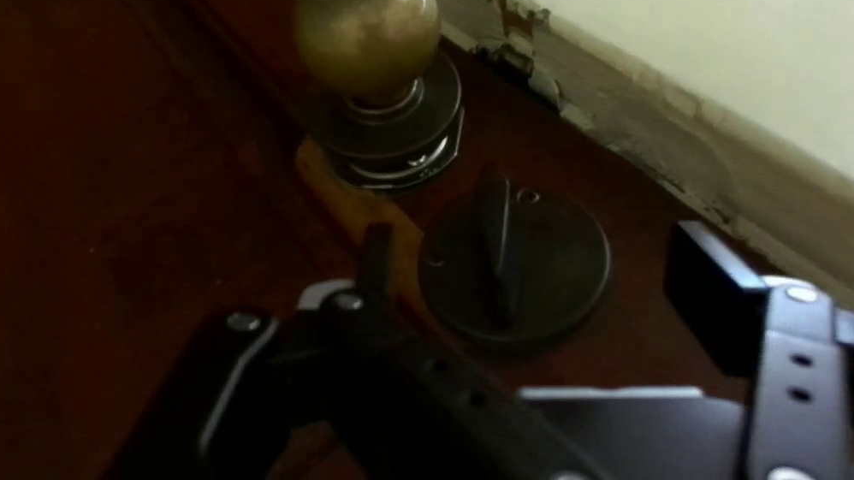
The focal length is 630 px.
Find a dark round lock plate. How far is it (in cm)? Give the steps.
Position in the image: (558, 275)
Edge pixels: (431, 225), (593, 306)
Size in pixels = √((593 − 431)² + (306 − 225)²) = 181 px
True size ≈ 6.2 cm
Distance = focal length × true size / size in pixels = 630 × 6.2 / 181 = 21.6 cm
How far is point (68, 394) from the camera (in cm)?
23.6
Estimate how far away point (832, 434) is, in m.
0.077
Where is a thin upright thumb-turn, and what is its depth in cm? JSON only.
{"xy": [499, 241], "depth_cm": 18.8}
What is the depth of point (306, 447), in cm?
20.4
